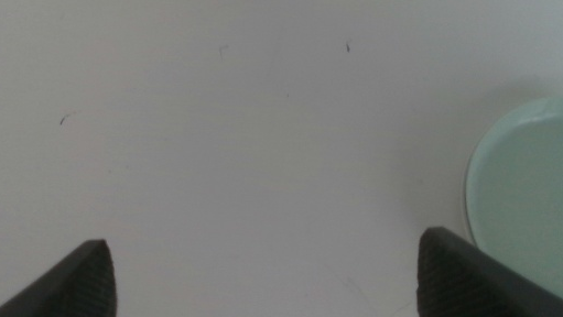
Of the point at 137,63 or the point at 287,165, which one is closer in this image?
the point at 287,165

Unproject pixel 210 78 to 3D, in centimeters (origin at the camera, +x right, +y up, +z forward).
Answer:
(-6.5, 7.4, 45.5)

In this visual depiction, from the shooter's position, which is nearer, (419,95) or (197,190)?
(197,190)

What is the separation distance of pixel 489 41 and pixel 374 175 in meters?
0.18

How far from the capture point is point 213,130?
0.44 metres

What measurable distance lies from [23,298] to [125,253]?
322 mm

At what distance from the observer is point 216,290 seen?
0.39m

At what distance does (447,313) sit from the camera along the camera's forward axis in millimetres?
107

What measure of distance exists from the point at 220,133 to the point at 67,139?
13.4 centimetres

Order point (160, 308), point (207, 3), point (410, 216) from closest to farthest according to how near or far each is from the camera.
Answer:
1. point (160, 308)
2. point (410, 216)
3. point (207, 3)

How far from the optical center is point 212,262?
39.5 centimetres

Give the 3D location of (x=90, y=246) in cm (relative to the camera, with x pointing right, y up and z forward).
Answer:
(-4.3, -2.0, 11.0)

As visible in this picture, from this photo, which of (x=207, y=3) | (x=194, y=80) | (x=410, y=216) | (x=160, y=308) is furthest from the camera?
(x=207, y=3)

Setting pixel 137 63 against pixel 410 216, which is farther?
pixel 137 63

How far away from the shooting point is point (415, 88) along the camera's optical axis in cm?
46.1

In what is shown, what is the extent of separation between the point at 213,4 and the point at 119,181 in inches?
7.78

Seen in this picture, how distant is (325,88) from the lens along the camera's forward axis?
458mm

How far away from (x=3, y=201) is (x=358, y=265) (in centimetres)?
29.6

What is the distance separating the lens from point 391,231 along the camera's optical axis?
1.344 feet

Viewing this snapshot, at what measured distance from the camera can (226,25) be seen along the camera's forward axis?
1.569ft

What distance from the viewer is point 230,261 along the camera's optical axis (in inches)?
15.58

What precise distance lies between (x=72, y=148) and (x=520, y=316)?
408 millimetres

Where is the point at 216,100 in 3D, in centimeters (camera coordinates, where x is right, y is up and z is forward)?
(-5.9, 5.2, 44.7)
